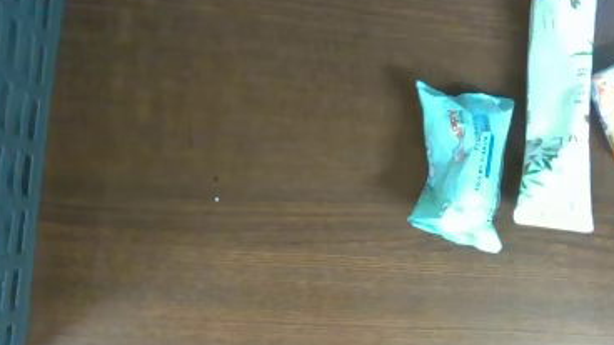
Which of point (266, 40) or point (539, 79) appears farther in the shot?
point (266, 40)

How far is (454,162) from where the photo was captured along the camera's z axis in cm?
38.9

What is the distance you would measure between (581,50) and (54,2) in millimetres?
384

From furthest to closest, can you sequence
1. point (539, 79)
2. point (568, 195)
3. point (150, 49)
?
point (150, 49), point (539, 79), point (568, 195)

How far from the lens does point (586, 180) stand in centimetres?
38.3

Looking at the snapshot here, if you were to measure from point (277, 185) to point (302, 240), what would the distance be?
0.047m

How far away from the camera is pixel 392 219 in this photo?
425 millimetres

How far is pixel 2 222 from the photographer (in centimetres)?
36.1

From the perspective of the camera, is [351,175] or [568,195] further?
[351,175]

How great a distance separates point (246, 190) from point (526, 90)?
9.57 inches

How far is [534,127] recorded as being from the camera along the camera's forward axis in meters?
0.397

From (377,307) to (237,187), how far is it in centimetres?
14.3

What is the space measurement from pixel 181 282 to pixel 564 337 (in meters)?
0.309

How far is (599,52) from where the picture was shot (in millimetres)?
439

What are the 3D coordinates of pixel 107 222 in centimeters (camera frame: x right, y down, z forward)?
(-14.7, 3.8, 42.7)

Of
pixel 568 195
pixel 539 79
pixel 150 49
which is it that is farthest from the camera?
pixel 150 49

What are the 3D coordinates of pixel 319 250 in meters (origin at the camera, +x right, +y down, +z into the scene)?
(0.011, 0.061, 0.423)

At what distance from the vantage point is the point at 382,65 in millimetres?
439

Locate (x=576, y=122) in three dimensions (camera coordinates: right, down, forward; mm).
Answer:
(199, -38, 381)

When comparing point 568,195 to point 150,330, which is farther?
point 150,330

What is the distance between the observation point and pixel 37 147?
0.410 metres

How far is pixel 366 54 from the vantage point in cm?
44.0

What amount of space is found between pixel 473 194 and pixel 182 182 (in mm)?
218
